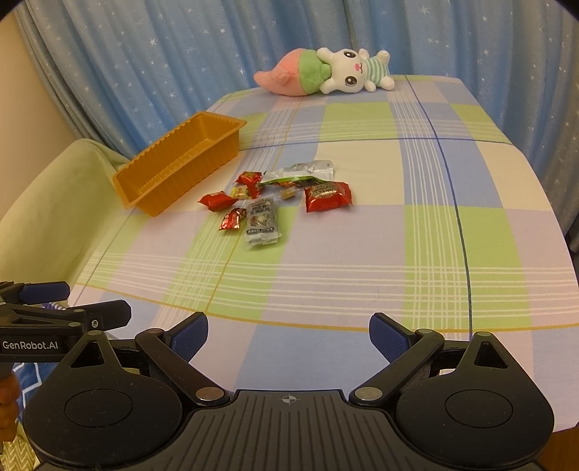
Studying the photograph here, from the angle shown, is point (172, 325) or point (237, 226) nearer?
point (172, 325)

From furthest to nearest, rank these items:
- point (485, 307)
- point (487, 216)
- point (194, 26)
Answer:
point (194, 26) > point (487, 216) > point (485, 307)

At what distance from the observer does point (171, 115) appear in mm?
1027

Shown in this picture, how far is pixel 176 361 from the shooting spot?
6.9 cm

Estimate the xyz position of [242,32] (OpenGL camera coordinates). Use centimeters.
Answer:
(-15.9, 74.7, -69.3)

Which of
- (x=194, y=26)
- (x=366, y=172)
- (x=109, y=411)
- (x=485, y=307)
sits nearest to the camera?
(x=109, y=411)

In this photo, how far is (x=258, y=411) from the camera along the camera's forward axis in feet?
0.169

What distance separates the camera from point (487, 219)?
28.1 cm

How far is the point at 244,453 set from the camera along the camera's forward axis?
40 millimetres

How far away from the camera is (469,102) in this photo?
46.5 cm

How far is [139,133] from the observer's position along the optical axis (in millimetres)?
1143

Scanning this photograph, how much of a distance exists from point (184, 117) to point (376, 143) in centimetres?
93.1

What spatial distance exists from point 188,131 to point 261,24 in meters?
0.490

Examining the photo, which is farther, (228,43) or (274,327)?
(228,43)

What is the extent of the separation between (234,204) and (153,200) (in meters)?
0.155

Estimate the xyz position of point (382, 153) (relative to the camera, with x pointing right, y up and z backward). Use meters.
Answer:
(0.156, 0.162, -0.411)

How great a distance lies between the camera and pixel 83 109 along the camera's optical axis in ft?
3.266

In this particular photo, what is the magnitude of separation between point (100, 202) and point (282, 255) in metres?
1.307

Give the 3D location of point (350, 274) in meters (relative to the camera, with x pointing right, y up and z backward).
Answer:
(0.068, -0.026, -0.293)

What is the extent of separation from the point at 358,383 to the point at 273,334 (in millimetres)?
100

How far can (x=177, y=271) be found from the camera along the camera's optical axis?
1.193 feet

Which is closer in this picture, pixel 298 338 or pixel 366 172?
pixel 298 338

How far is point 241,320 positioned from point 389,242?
0.629 feet
